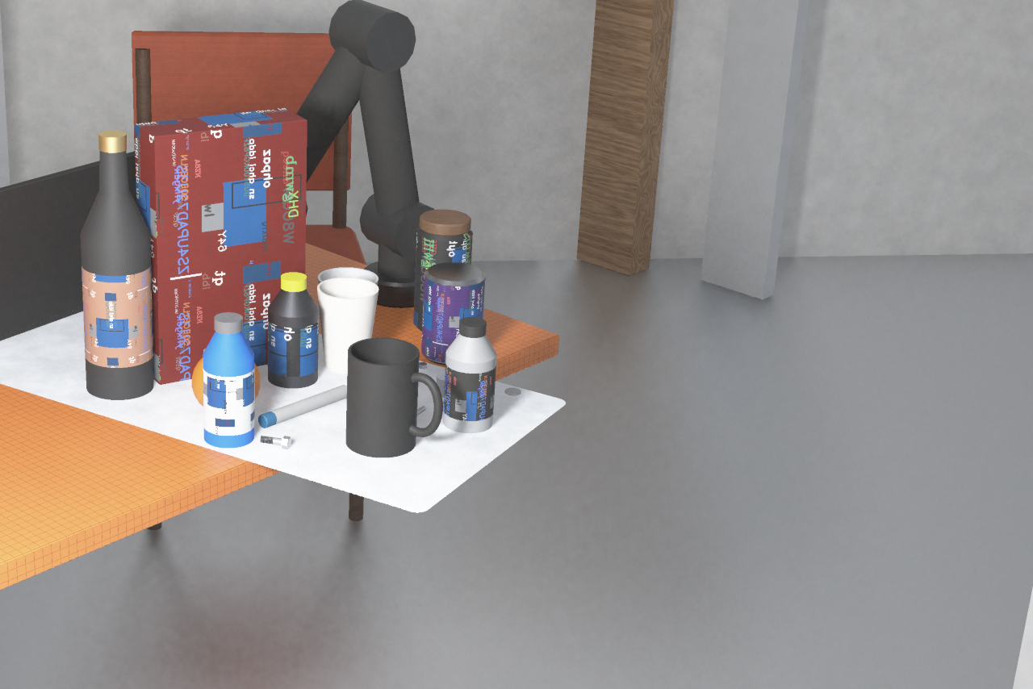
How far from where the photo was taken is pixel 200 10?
14.189 ft

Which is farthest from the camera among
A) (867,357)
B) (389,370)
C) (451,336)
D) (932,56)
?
(932,56)

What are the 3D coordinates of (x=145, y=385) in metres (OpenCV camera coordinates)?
(-0.423, 0.047, 1.990)

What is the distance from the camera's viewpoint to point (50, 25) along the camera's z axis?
167.95 inches

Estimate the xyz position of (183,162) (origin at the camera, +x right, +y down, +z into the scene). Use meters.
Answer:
(-0.370, -0.202, 1.937)

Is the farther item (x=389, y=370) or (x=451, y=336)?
(x=451, y=336)

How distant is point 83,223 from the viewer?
7.015ft

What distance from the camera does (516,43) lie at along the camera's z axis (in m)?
4.518

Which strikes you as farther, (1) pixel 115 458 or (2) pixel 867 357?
(2) pixel 867 357

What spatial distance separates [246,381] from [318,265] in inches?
22.79

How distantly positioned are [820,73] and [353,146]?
4.191ft

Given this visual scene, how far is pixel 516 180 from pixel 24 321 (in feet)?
8.648

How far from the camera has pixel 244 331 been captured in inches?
81.06

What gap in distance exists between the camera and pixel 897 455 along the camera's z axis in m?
3.751

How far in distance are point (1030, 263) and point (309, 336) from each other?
3432 mm

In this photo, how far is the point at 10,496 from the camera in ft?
5.749

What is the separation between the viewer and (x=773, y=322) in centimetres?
443.9
